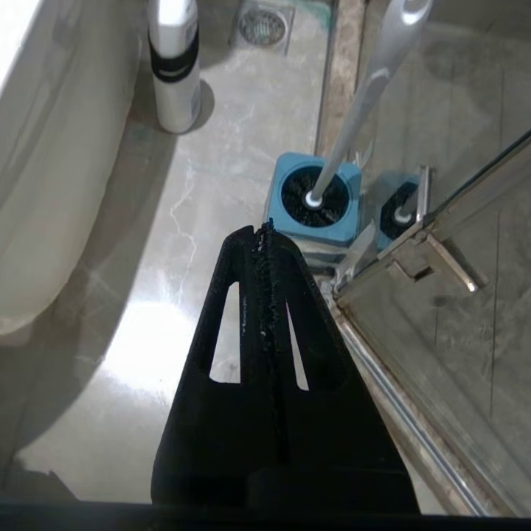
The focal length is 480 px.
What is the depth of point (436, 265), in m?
0.374
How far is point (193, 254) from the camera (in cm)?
69.7
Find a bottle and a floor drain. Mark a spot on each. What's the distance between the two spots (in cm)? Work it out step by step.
Bottle: at (178, 74), depth ≈ 63.8 cm
Floor drain: at (270, 24), depth ≈ 85.4 cm
Difference across the image ≈ 23.1 cm
Depth difference = 85.4 − 63.8 = 21.6 cm
Total distance = √(difference across the image² + depth difference²) = √(23.1² + 21.6²) = 31.6 cm
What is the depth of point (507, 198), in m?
0.292
